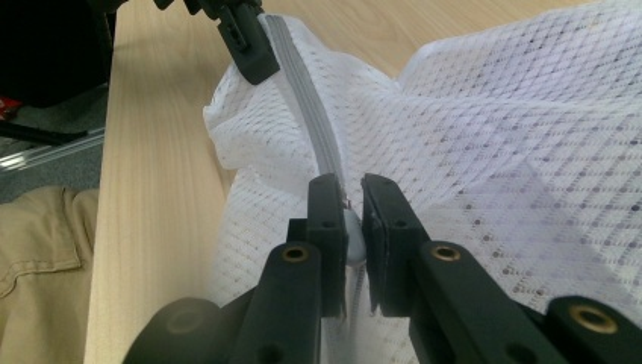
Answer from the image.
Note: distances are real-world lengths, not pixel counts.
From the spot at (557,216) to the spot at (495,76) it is 4.1 in.
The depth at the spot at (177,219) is 7.9 in.
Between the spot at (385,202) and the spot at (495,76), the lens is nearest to the spot at (385,202).
